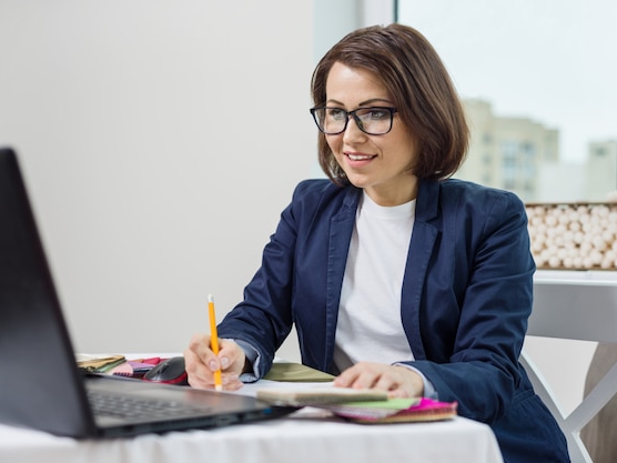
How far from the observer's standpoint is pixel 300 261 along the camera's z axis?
5.38 feet

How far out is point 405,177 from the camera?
1633 millimetres

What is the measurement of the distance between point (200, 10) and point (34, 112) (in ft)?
2.25

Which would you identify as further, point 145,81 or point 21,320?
point 145,81

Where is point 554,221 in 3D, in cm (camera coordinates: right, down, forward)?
(68, -3, 236)

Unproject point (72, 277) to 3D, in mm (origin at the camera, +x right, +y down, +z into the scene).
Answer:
(-814, 157, 2934)

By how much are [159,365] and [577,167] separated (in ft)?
6.00

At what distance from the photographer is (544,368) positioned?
2.43 metres

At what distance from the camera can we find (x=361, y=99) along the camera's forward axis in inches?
60.2

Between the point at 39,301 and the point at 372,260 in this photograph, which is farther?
the point at 372,260

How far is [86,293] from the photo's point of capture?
2923mm

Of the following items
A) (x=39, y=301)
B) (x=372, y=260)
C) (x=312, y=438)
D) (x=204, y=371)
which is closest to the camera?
(x=39, y=301)

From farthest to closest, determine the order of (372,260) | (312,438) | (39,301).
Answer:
(372,260) > (312,438) > (39,301)

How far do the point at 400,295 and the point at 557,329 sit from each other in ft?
0.98

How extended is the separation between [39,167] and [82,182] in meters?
0.17

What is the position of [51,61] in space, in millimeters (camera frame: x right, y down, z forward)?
(-878, -580, 2905)

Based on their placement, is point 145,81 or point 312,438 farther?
point 145,81

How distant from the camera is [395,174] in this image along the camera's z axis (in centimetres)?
157

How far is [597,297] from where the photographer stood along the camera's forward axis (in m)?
1.49

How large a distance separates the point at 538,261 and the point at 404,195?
890 millimetres

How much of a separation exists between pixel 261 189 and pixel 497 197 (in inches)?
50.7

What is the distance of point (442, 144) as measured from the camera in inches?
63.3

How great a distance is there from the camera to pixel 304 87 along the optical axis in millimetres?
2695
